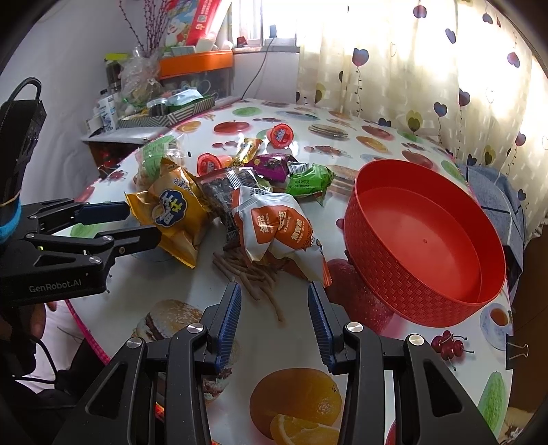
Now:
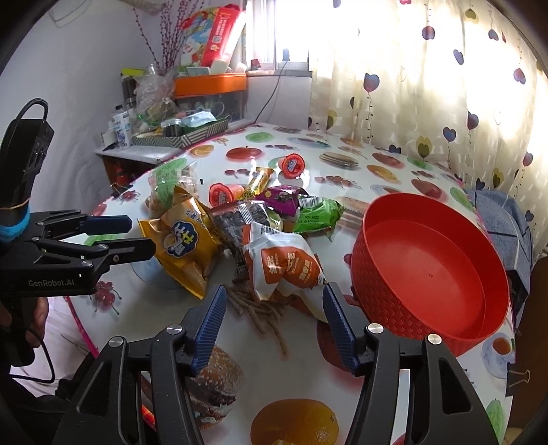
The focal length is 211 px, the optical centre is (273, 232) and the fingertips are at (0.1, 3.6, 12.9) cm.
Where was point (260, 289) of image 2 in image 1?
[251, 249]
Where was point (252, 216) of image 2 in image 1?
[240, 181]
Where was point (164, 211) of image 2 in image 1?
[151, 183]
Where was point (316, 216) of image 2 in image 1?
[306, 180]
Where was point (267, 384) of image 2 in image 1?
[264, 353]
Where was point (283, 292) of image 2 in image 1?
[276, 254]
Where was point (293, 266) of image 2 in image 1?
[285, 225]
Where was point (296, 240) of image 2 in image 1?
[287, 200]
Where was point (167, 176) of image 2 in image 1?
[154, 149]
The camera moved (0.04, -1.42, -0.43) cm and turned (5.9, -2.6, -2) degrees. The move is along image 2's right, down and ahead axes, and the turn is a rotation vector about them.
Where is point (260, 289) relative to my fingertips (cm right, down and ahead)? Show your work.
Same point in image 1: (251, 249)
Lens distortion: small
Corrected for the turn = (251, 249) rotated by (-5.9, 2.6, 2) degrees = (259, 270)
Disparity in y = 270 − 289 = -19 px
Pixels from centre = 270 − 232 = 38 px
Depth = (focal length × move down − pixels from centre × move ahead) ÷ disparity = (211 × (-1.42) − 38 × (-0.43)) ÷ (-19) = (-299.62 − (-16.34)) ÷ (-19) = -283.28 ÷ (-19) = 14.9 cm
Right of the camera = (x − centre x) × depth ÷ focal length = (260 − 273) × 14.9 ÷ 211 = -0.9 cm
Down from the camera = (y − centre y) × depth ÷ focal length = (289 − 232) × 14.9 ÷ 211 = 4.0 cm
Offset = (right, down, depth) − fingertips = (-0.9, 4.0, 14.9) − (0.1, 3.6, 12.9) = (-1.0, 0.4, 2.0) cm
Would closing now pinch that exact spot? no
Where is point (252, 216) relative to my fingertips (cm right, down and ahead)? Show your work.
Same point in image 1: (240, 181)
Lens distortion: too large to triangulate
Depth by eye ≈ 23.2 cm
Right of the camera = (x − centre x) × depth ÷ focal length = (252 − 273) × 23.2 ÷ 211 = -2.3 cm
Down from the camera = (y − centre y) × depth ÷ focal length = (216 − 232) × 23.2 ÷ 211 = -1.8 cm
Offset = (right, down, depth) − fingertips = (-2.3, -1.8, 23.2) − (0.1, 3.6, 12.9) = (-2.4, -5.4, 10.3) cm
Would closing now pinch that exact spot? no
